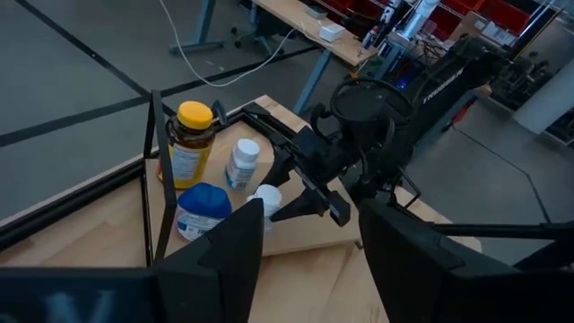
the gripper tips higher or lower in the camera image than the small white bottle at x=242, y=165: lower
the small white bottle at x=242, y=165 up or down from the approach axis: down
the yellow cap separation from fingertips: 34.7 cm
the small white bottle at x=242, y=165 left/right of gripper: left
